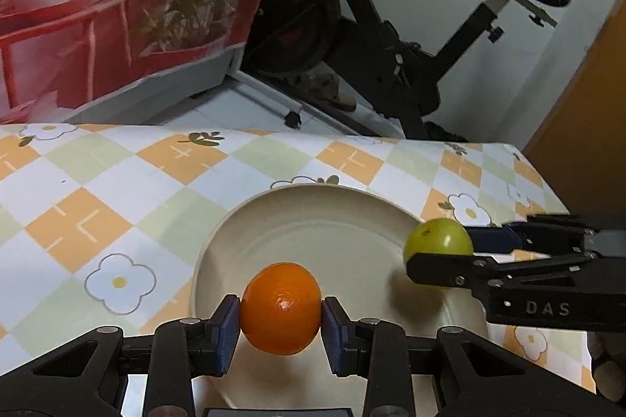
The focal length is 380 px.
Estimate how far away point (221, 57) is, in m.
1.140
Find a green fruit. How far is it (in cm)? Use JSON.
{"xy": [438, 235], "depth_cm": 21.9}
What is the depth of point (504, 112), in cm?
118.7
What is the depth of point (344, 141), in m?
0.387
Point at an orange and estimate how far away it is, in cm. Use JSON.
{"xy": [281, 301], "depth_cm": 14.1}
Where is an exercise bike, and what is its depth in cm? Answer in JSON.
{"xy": [301, 28], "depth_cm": 113.2}
